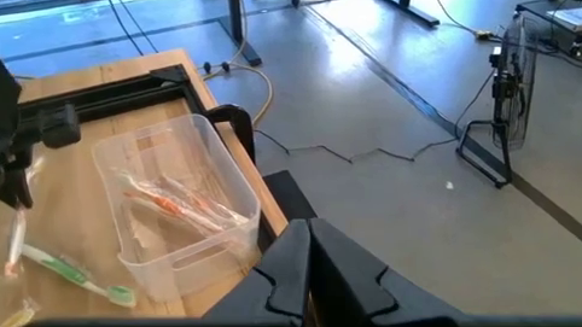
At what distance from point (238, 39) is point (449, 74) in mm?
1386

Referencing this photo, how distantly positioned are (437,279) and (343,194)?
0.489 meters

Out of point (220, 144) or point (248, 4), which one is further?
point (248, 4)

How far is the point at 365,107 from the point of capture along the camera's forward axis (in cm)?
213.3

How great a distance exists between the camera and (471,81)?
235.1cm

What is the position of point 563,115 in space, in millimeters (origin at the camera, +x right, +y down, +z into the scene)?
(1438, -255, 2106)

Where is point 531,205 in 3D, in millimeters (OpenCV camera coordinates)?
(985, 173, 1627)

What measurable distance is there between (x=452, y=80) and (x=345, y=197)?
120.6 cm

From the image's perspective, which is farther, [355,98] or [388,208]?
[355,98]

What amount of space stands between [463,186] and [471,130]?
16.16 inches

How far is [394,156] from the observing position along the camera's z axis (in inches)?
72.67

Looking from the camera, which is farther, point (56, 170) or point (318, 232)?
point (56, 170)

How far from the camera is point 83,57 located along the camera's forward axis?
8.421ft

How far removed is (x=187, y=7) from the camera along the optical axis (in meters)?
3.183

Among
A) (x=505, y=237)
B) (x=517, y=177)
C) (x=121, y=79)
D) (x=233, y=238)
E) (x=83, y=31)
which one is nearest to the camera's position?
(x=233, y=238)

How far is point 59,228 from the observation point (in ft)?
1.477

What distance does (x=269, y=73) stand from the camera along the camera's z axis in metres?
2.419

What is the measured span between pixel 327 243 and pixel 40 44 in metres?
3.287

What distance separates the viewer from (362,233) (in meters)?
1.508

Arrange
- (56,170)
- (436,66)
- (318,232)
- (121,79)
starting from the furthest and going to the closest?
(436,66), (121,79), (56,170), (318,232)

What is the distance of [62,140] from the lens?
1.242ft

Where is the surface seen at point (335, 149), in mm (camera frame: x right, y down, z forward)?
(209, -69, 1879)

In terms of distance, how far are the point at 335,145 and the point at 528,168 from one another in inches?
34.29
